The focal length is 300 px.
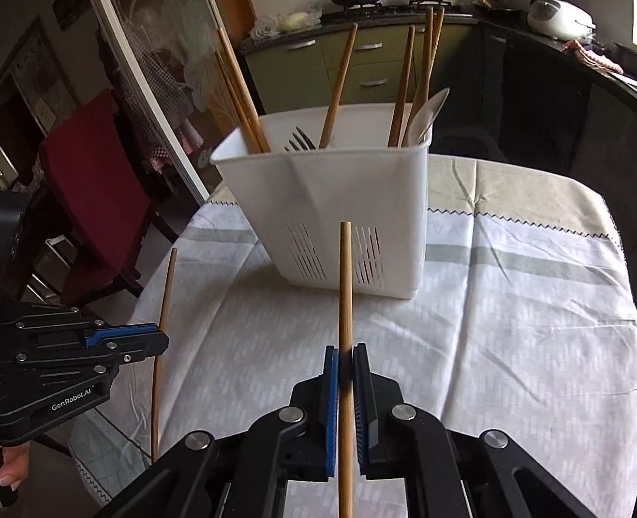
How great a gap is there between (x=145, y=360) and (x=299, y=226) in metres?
0.248

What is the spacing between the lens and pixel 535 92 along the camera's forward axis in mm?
817

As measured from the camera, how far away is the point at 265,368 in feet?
0.833

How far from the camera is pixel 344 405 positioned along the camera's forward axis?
112 mm

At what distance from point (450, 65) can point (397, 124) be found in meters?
1.593

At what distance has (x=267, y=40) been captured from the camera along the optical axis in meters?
1.261

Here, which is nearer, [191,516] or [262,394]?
[191,516]

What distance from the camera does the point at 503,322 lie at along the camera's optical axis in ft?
0.720

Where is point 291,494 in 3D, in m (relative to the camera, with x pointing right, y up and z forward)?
(-0.025, -0.181, 0.178)

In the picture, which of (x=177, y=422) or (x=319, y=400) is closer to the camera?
(x=319, y=400)

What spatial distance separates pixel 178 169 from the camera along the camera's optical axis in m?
0.844

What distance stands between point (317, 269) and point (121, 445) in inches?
11.72

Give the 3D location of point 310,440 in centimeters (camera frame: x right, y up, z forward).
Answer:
(-0.3, -4.9, 7.0)

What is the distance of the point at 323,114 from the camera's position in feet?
0.652

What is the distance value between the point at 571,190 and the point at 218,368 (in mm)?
486

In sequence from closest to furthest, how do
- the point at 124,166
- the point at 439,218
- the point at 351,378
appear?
the point at 351,378 → the point at 439,218 → the point at 124,166

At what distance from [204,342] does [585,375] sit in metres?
0.372

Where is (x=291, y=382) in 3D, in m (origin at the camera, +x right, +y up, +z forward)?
(-0.024, -0.105, 0.240)

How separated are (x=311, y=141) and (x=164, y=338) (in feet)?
0.593

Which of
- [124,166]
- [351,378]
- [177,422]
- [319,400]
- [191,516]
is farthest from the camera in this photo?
[124,166]

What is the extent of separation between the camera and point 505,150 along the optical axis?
1282 mm

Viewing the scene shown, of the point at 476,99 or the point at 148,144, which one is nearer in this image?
the point at 148,144

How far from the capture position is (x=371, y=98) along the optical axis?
150.2cm
